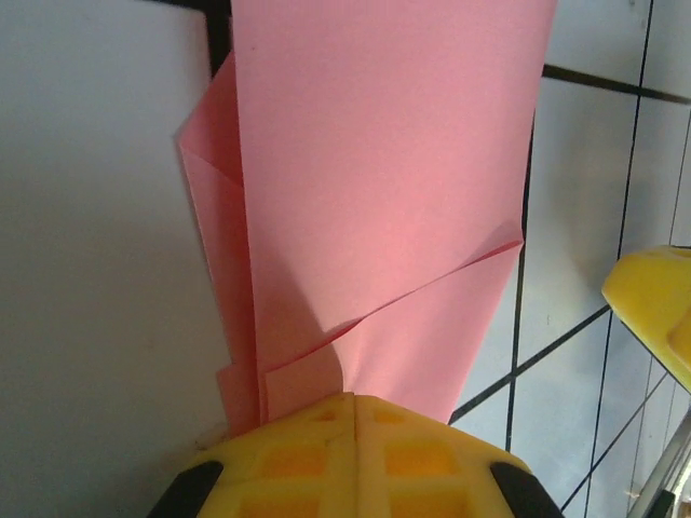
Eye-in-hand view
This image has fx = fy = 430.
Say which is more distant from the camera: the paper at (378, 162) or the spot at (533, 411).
The spot at (533, 411)

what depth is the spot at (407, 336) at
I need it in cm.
10.5 cm

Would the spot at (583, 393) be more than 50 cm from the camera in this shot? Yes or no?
No

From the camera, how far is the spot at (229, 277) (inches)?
2.8 in

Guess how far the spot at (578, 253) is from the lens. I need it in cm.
17.1 cm

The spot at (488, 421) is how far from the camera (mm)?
144 mm

